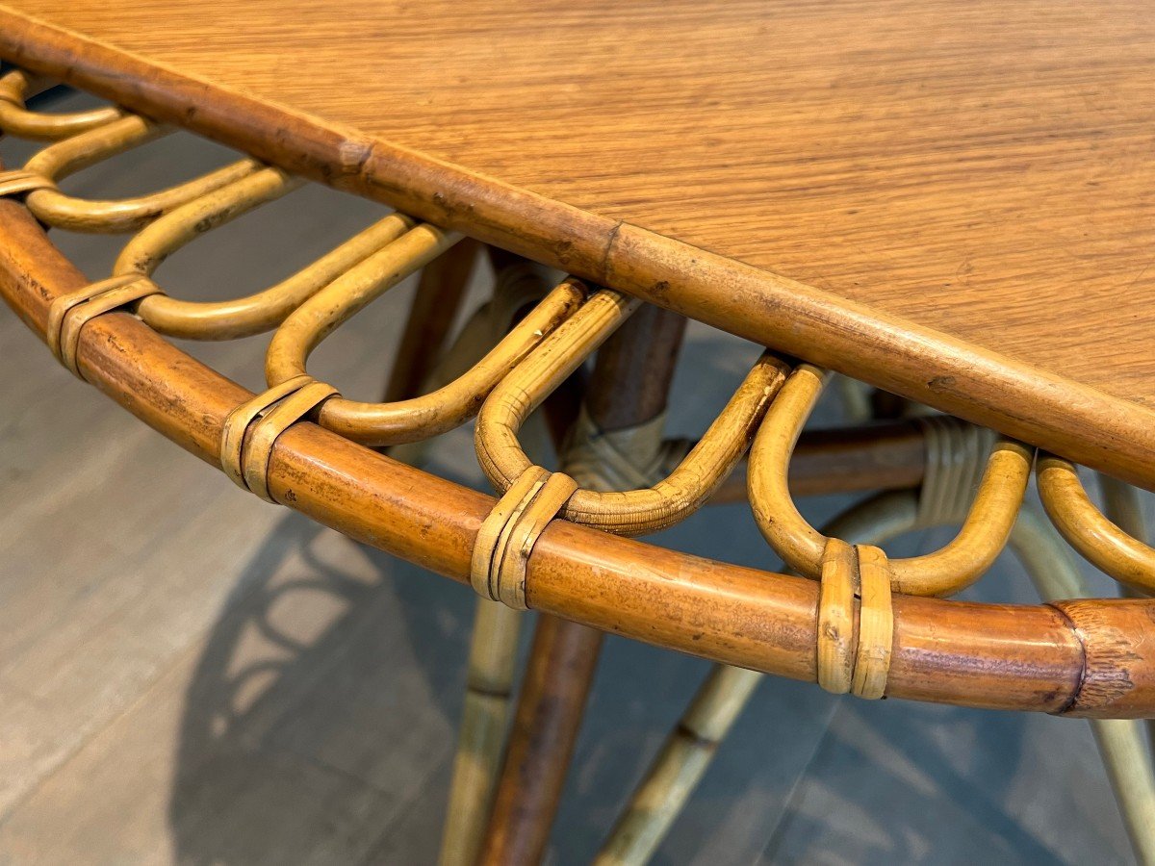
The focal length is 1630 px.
The curved rattan loop at (425, 405) is how far from the camera? Reply in plain English.
=> From the lens, the curved rattan loop at (425, 405) is about 502 mm away.
Could you estimate how far the light rattan strip at (265, 429) is from the camera? Reply in plain English.
=> In camera coordinates, the light rattan strip at (265, 429) has a depth of 486 mm.
